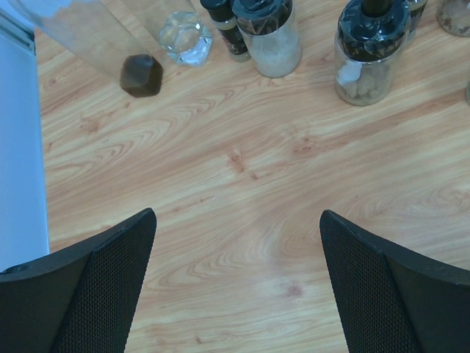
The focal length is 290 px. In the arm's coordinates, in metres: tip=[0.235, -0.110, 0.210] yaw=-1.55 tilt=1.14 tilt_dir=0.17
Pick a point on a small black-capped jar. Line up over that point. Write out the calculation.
Small black-capped jar: at (240, 49)
Where the gripper would land: (292, 238)
Gap right in the picture ≈ -0.052 m
Gap up in the picture ≈ 0.242 m
Picture right, in the arm's axes = (cos(yaw), sin(yaw)) = (cos(-1.55), sin(-1.55)) = (0.021, -1.000)
Picture up, in the arm's axes = (-sin(yaw), cos(yaw)) = (1.000, 0.021)
Move = gap right · picture right + gap up · picture up = -0.052 · (0.021, -1.000) + 0.242 · (1.000, 0.021) = (0.241, 0.057) m
Target = tip + move = (0.235, -0.110) + (0.241, 0.057) = (0.476, -0.053) m
Distance to move = √(0.241² + 0.057²) = 0.248 m
Lined up to begin with (within 0.02 m)? 0.248 ≥ 0.02, so no
